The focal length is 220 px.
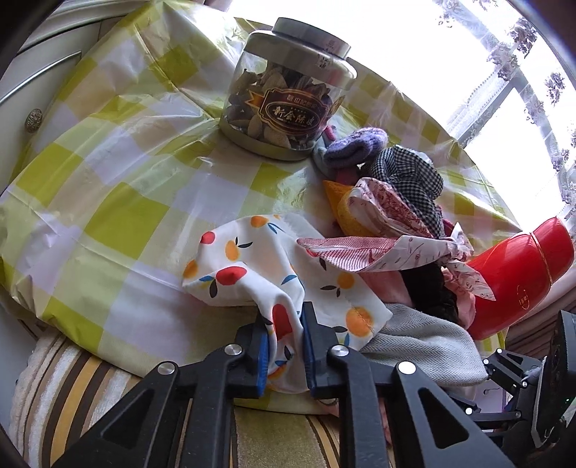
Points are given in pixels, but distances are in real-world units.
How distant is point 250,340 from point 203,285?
4.1 cm

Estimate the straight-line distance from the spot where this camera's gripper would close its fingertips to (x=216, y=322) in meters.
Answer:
0.046

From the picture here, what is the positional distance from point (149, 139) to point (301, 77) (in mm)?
169

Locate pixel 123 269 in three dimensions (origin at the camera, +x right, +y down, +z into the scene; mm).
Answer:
(-110, 15, 122)

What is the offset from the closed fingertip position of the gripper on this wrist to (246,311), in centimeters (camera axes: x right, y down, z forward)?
(-2.5, 0.8, 1.4)

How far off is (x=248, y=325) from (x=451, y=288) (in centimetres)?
20.4

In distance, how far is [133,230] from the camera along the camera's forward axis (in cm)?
13.9

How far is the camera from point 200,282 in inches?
4.35

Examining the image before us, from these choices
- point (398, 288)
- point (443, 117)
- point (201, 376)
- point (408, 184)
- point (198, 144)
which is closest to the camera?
point (201, 376)

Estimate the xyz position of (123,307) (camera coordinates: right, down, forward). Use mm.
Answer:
(-102, 38, 111)

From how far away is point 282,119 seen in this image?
0.207m

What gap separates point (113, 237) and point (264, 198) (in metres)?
0.142

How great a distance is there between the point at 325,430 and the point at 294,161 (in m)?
0.285

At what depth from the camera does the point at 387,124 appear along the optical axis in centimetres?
44.7

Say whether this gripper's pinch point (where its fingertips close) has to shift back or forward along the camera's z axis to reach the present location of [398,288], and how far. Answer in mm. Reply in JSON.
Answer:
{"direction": "forward", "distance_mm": 24}

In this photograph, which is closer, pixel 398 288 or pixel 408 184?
pixel 398 288

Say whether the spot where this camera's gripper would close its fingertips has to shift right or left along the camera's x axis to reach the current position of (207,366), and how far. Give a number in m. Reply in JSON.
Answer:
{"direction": "left", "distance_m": 0.027}

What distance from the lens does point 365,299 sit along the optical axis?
0.139 m

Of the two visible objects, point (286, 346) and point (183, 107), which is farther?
point (183, 107)

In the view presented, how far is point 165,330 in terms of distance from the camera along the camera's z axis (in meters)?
0.117

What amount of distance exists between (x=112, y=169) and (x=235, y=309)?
6.55 inches

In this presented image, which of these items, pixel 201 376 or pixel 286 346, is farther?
pixel 286 346

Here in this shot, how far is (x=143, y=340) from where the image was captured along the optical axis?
0.107m

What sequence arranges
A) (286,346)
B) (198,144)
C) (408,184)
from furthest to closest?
(198,144) → (408,184) → (286,346)

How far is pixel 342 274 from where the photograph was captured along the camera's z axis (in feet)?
0.482

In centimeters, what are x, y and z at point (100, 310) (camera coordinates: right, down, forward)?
(-11.6, 3.9, 10.1)

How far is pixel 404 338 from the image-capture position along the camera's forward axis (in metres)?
0.129
